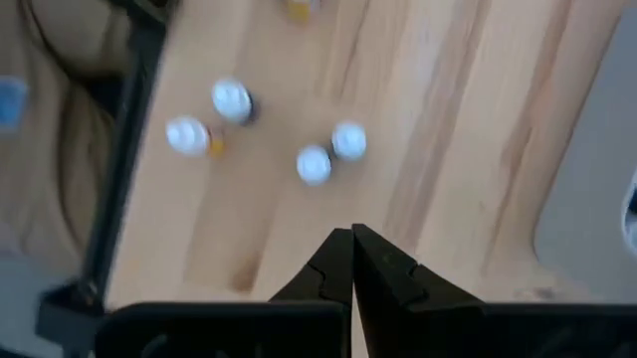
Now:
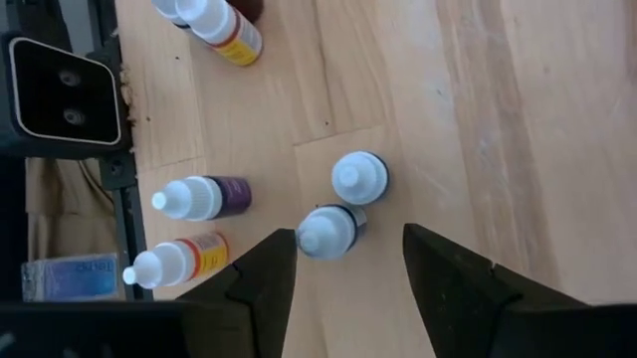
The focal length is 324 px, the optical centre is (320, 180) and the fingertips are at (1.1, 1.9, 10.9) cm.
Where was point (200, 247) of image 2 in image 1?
[213, 135]
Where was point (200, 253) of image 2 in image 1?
[212, 139]
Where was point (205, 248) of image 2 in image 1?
[215, 136]
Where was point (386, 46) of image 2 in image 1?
[397, 66]
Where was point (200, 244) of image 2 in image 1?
[213, 132]
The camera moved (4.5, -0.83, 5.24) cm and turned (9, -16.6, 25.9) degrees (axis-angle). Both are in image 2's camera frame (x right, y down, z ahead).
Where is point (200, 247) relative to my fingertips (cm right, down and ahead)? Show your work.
Same point in image 1: (213, 135)
Lens distortion: small
Corrected for the turn = (213, 135) rotated by (-9, 16.6, -25.9) degrees = (311, 214)
Disparity in x = 311 − 200 = 111 px
Pixels from centre = 311 − 320 = -9 px
Depth = (focal length × move right − pixels from centre × move ahead) ÷ disparity = (324 × 4.5 − (-9) × 5.24) ÷ 111 = (1458 − (-47.16)) ÷ 111 = 1505.16 ÷ 111 = 13.6 cm
Right of the camera = (x − centre x) × depth ÷ focal length = (200 − 320) × 13.6 ÷ 324 = -5.0 cm
Down from the camera = (y − centre y) × depth ÷ focal length = (247 − 180) × 13.6 ÷ 324 = 2.8 cm
Offset = (right, down, depth) − fingertips = (-5.0, 2.8, 13.6) − (1.1, 1.9, 10.9) = (-6.1, 0.9, 2.7) cm
Between the fingers? no
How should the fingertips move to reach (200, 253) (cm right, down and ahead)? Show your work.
Same point in image 1: (212, 139)
Lens distortion: small
Corrected for the turn = (212, 139) rotated by (-9, 16.6, -25.9) degrees = (311, 218)
Disparity in x = 311 − 200 = 111 px
Pixels from centre = 311 − 320 = -9 px
Depth = (focal length × move right − pixels from centre × move ahead) ÷ disparity = (324 × 4.5 − (-9) × 5.24) ÷ 111 = (1458 − (-47.16)) ÷ 111 = 1505.16 ÷ 111 = 13.6 cm
Right of the camera = (x − centre x) × depth ÷ focal length = (200 − 320) × 13.6 ÷ 324 = -5.0 cm
Down from the camera = (y − centre y) × depth ÷ focal length = (253 − 180) × 13.6 ÷ 324 = 3.1 cm
Offset = (right, down, depth) − fingertips = (-5.0, 3.1, 13.6) − (1.1, 1.9, 10.9) = (-6.1, 1.2, 2.7) cm
Between the fingers? no
